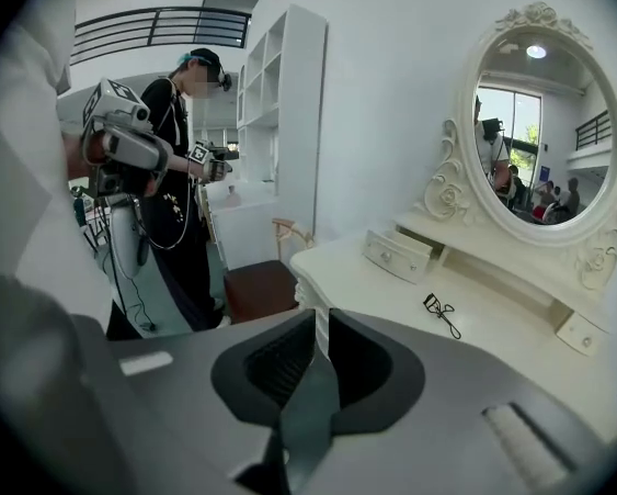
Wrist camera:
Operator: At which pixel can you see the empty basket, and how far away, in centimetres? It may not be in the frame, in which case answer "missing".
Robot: missing
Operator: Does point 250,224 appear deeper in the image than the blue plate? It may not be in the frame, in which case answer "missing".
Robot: missing
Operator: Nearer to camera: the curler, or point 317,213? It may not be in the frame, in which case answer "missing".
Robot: The curler.
